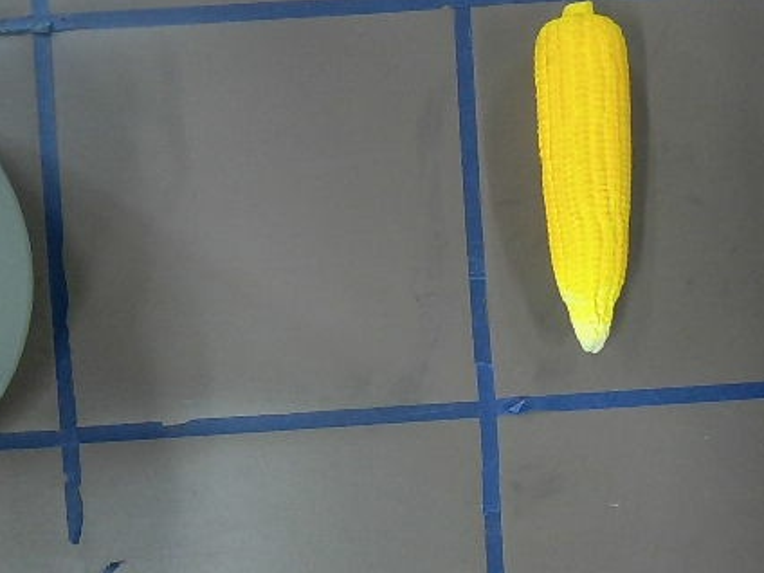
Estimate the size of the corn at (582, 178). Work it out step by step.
Actual size ≈ 18.6 cm
Edge pixels: (582, 2), (582, 346)
Size in the image = 346 - 2 = 344 px
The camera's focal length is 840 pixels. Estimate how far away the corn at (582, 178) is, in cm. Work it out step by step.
Distance from the camera = focal length × actual size / size in the image = 840 × 18.6 / 344 = 45.4 cm
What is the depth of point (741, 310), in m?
0.491
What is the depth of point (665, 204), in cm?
48.8
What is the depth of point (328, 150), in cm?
48.4
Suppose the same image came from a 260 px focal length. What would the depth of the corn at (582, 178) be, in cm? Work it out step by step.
Distance from the camera = focal length × actual size / size in the image = 260 × 18.6 / 344 = 14.1 cm
